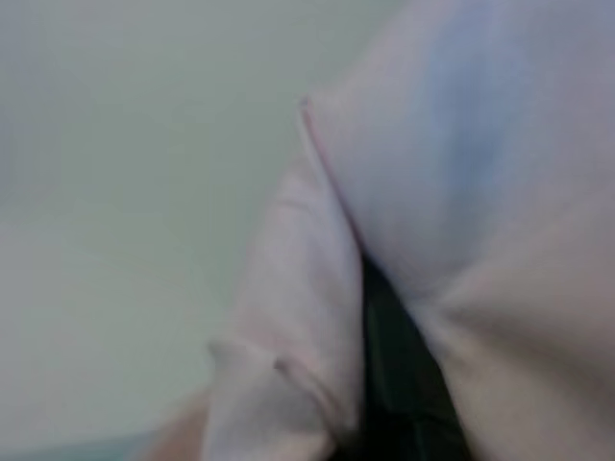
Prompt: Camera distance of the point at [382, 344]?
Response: 2.8 inches

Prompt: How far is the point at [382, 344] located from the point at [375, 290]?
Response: 0.4 inches

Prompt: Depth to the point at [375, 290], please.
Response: 2.9 inches

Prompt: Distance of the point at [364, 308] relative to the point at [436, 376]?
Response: 0.7 inches

